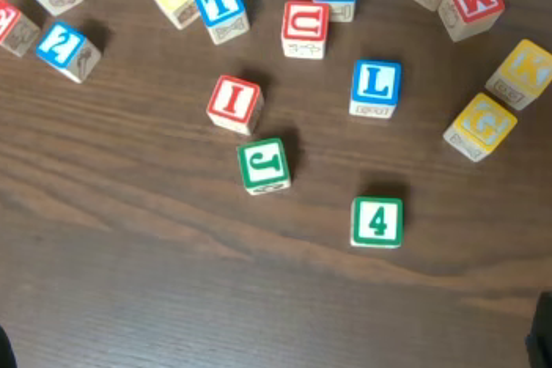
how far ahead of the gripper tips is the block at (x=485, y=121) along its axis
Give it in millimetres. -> 238 millimetres
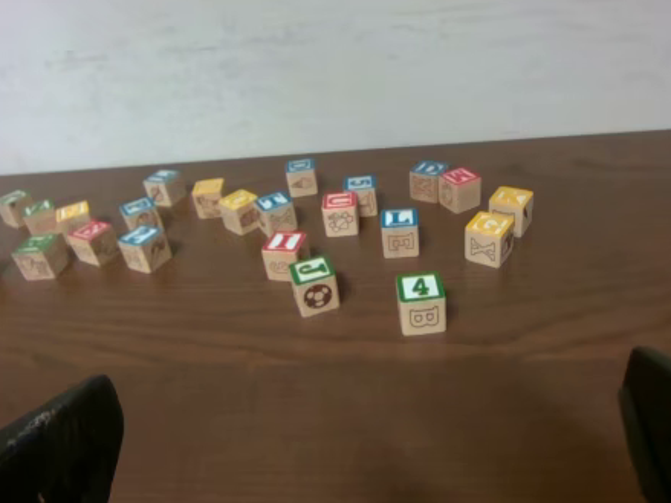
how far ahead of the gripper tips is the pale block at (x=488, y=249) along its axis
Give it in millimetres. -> 275 millimetres
